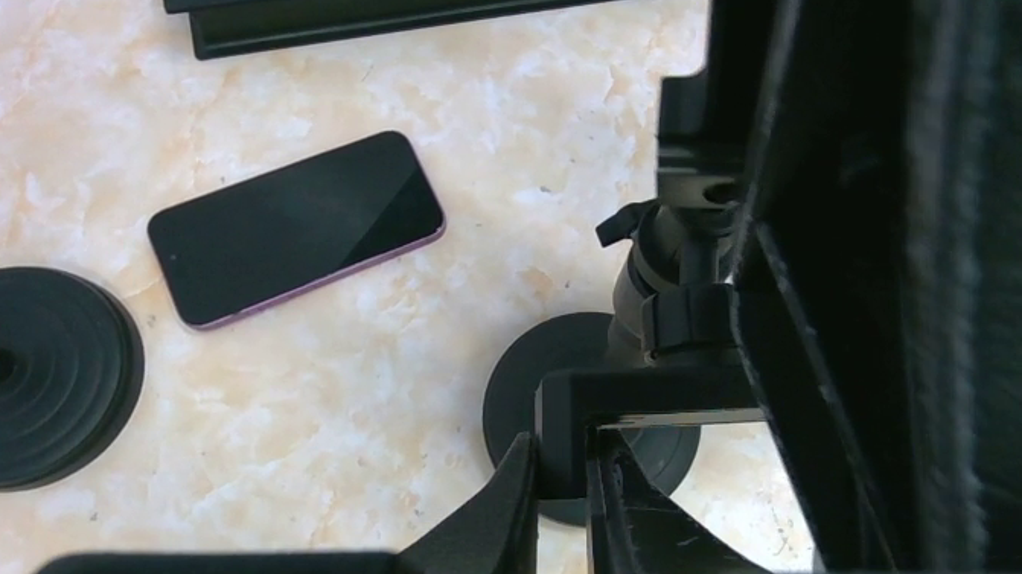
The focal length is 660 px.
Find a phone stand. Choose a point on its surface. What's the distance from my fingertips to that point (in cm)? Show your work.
Where the fingertips would meet: pixel (572, 446), depth ≈ 14.9 cm
Phone stand: pixel (31, 357), depth ≈ 31.6 cm
Ahead = object depth - fingertip depth = 31.6 - 14.9 = 16.7 cm
Right of the fingertips ≈ -26.3 cm
Down from the fingertips ≈ -2.1 cm
Distance = √(ahead² + right² + down²) = √(16.7² + (-26.3)² + (-2.1)²) = 31.2 cm
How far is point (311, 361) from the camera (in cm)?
34.6
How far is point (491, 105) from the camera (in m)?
0.394
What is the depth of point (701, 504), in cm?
34.7
